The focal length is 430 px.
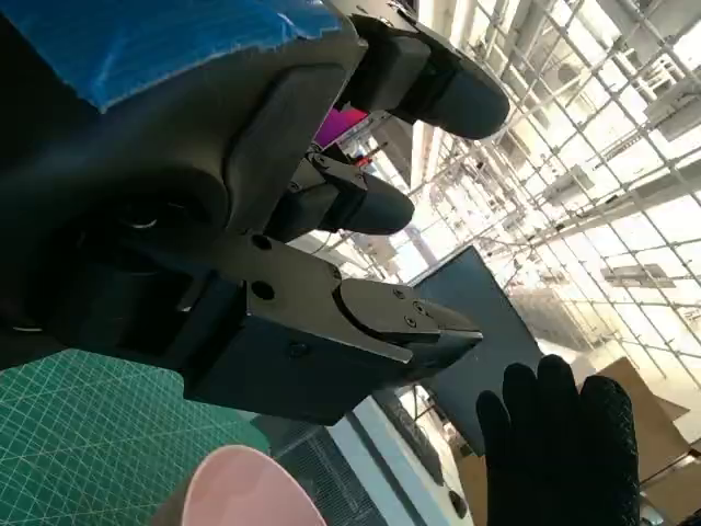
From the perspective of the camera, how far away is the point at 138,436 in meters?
0.369

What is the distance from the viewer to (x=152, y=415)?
0.401 meters

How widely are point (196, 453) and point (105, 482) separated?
115 millimetres

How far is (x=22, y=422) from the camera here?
0.286 metres

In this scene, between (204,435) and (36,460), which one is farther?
(204,435)

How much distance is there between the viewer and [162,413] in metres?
0.415

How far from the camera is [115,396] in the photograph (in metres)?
0.375

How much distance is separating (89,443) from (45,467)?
0.041 metres

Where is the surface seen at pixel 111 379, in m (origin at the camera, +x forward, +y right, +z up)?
(0.382, -0.213, -0.102)

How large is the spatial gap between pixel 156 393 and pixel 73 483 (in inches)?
5.32

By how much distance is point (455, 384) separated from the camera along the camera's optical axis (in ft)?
3.801

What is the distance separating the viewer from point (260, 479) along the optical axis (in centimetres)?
34.0

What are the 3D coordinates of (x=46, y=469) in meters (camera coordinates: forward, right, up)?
(0.281, -0.200, -0.134)

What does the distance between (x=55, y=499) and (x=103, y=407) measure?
89 millimetres

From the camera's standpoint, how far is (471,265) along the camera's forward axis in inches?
45.25

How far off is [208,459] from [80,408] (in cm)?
13.0

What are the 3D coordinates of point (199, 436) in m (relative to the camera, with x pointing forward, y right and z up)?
(0.441, -0.154, -0.177)

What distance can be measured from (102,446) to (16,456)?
66 millimetres

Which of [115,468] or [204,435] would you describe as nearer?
[115,468]

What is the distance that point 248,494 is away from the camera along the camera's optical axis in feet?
1.109
